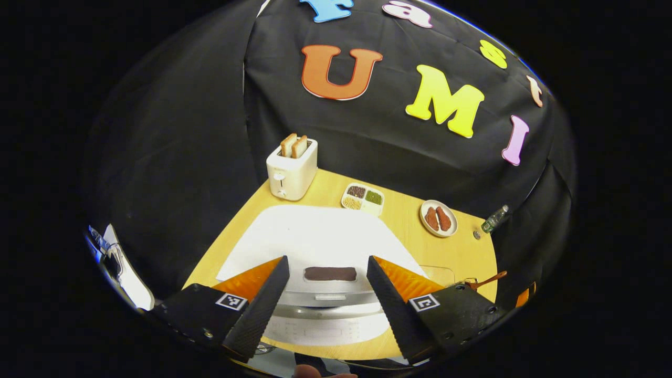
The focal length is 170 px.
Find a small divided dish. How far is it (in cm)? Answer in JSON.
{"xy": [363, 198], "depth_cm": 56.3}
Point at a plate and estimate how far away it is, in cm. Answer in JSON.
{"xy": [430, 203], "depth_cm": 60.7}
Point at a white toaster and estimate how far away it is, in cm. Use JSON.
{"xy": [292, 172], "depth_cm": 45.0}
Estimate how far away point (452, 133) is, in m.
0.555
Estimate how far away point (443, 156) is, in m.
0.631
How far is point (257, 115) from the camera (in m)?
0.619
